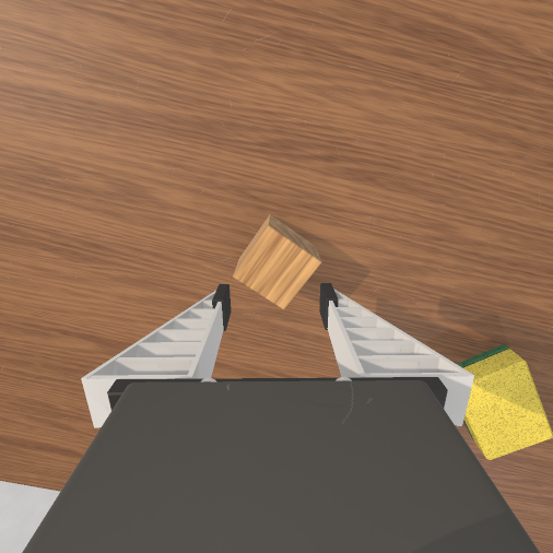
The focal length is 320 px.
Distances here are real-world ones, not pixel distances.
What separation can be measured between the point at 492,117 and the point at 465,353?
0.187 metres

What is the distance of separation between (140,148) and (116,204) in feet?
0.153

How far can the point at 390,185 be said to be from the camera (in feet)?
0.756

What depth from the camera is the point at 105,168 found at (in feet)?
0.741

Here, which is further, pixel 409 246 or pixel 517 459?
pixel 517 459

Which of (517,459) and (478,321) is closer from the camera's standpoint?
(478,321)

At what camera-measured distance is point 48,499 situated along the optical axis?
50.2 centimetres

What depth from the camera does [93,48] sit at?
0.199m

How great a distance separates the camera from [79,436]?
31.6cm

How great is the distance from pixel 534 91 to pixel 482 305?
0.156 m

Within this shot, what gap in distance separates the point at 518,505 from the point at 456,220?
12.91 inches

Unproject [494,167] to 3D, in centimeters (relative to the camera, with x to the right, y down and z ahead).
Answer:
(15.4, -7.7, 22.6)

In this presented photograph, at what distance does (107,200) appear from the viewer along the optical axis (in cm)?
23.4

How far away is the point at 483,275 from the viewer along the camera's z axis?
255 mm

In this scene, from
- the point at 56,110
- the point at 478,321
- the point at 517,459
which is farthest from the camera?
the point at 517,459

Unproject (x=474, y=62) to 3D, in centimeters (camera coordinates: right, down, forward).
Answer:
(12.7, -13.7, 20.3)

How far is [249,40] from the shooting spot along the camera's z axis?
0.651 ft
